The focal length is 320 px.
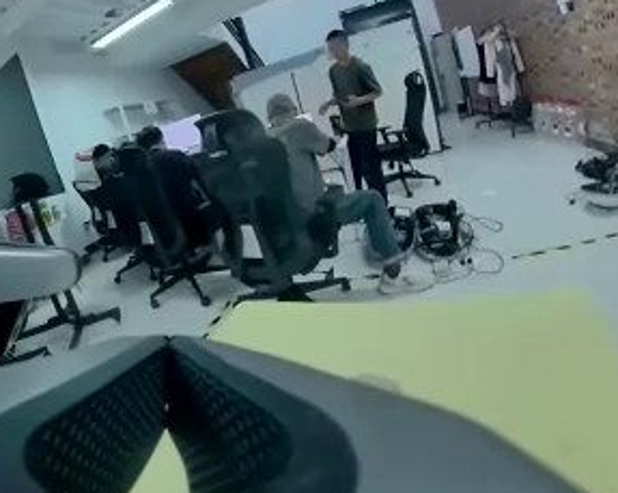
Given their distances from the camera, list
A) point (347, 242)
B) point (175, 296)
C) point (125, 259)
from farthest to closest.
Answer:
point (125, 259), point (347, 242), point (175, 296)

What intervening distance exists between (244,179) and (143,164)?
0.839 m

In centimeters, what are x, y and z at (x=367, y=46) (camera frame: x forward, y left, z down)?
(406.6, -95.7, -261.3)

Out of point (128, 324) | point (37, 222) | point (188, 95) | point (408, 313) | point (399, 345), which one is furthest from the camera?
point (188, 95)

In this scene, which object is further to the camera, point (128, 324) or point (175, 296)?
point (175, 296)

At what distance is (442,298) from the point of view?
5.817 feet

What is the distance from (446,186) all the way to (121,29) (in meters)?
3.675

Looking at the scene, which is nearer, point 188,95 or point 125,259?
point 125,259

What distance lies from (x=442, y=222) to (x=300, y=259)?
1201 millimetres

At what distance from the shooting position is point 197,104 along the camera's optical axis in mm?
5076

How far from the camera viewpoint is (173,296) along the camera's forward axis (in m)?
2.219

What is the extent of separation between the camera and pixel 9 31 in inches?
67.80

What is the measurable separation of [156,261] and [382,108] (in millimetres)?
3605

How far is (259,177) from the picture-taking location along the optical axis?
1307mm

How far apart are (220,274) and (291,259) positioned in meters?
1.157

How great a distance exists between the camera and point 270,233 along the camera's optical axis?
1464 mm

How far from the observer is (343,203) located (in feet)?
5.989

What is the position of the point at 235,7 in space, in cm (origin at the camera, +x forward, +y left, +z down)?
(321.8, 68.3, -287.6)

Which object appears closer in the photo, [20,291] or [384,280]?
[20,291]

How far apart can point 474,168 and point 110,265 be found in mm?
3955

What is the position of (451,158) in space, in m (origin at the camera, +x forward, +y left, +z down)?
(4.077, -1.793, -1.003)

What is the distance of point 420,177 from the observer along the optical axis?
346.2 centimetres

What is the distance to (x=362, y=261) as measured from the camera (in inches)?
89.95
